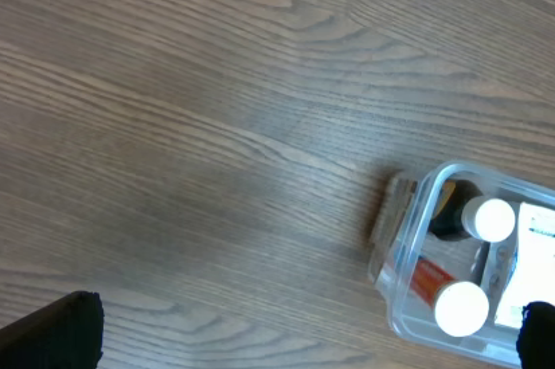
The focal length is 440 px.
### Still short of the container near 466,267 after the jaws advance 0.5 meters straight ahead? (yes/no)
no

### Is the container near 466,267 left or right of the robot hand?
right

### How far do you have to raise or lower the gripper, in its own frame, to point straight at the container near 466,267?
0.202 meters down

